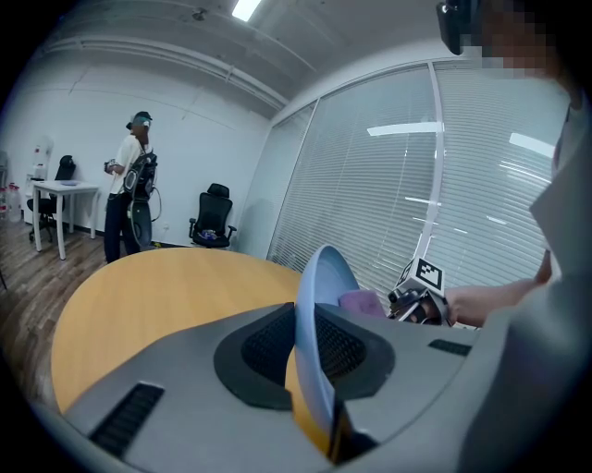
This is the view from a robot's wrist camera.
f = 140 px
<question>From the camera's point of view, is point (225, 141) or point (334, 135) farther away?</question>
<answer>point (225, 141)</answer>
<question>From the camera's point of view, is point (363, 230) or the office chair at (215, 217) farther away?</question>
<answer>office chair at (215, 217)</answer>
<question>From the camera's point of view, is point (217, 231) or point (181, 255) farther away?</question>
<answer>point (217, 231)</answer>
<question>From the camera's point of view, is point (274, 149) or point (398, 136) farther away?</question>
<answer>point (274, 149)</answer>
